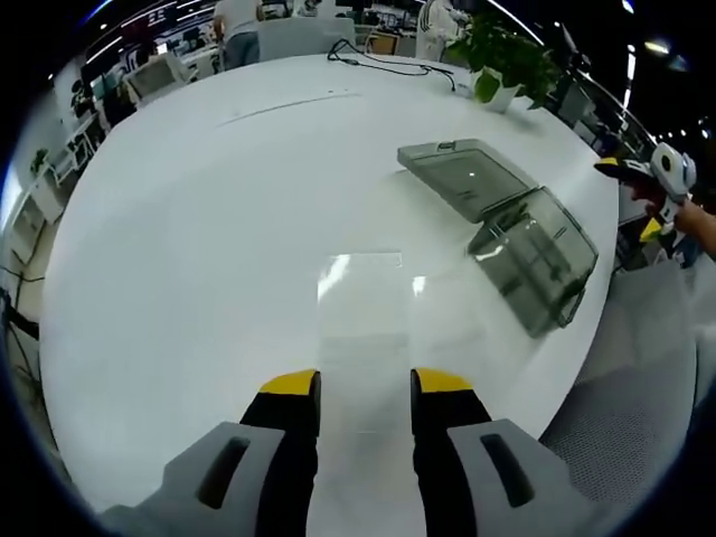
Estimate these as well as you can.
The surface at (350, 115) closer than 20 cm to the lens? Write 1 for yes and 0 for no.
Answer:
0
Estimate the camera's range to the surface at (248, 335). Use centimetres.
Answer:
Looks like 15.0 cm.
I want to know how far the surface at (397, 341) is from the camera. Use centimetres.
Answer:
The depth is 16.2 cm.
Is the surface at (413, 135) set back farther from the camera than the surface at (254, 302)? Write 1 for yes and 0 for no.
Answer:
1
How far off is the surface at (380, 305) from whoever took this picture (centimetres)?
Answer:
The depth is 17.4 cm.
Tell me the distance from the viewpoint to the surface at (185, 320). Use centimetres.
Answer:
Estimated at 14.5 cm.
